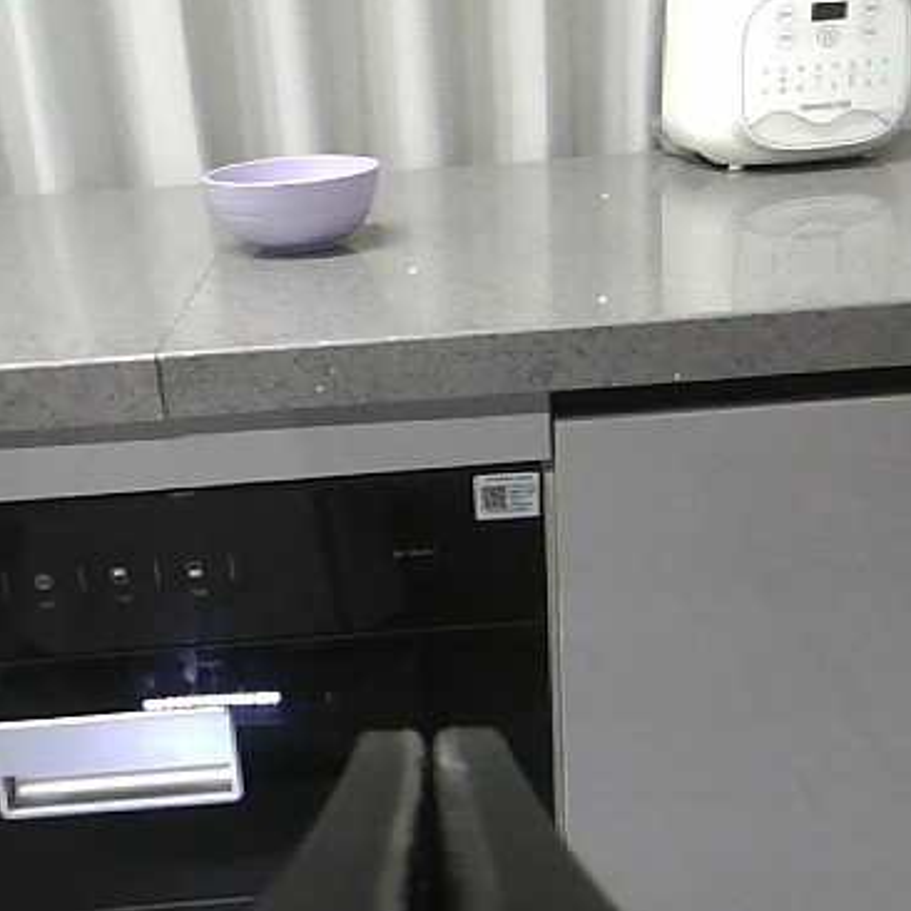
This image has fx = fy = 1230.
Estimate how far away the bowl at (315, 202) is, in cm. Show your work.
Actual size: about 11.3 cm
Edge pixels: (214, 209), (371, 199)
Apparent size = sqrt((371 - 214)^2 + (209 - 199)^2) = 157 px
Distance from the camera = focal length * actual size / apparent size = 1230 * 11.3 / 157 = 88.5 cm
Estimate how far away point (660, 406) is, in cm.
74.9
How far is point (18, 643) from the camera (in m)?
0.79
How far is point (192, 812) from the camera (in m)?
0.84
